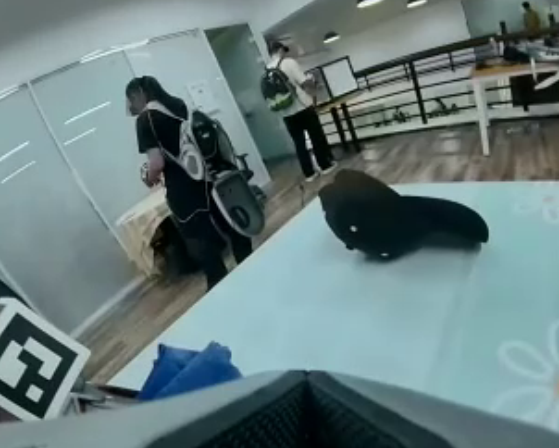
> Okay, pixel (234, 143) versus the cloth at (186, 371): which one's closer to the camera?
cloth at (186, 371)
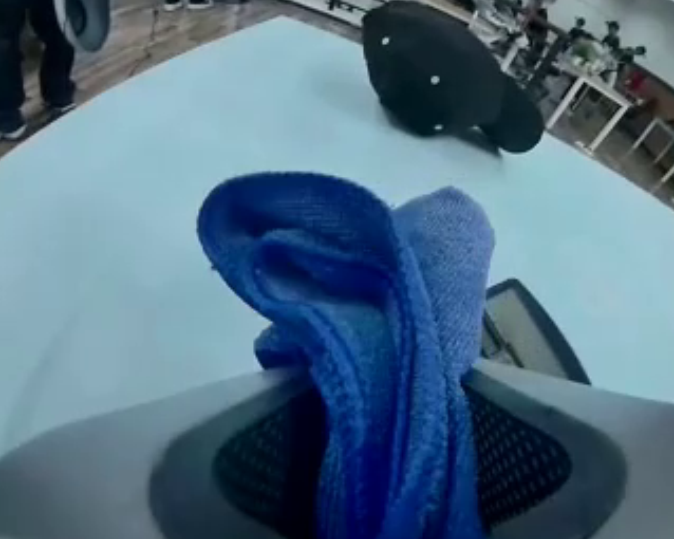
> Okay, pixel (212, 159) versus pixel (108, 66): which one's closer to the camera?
pixel (212, 159)
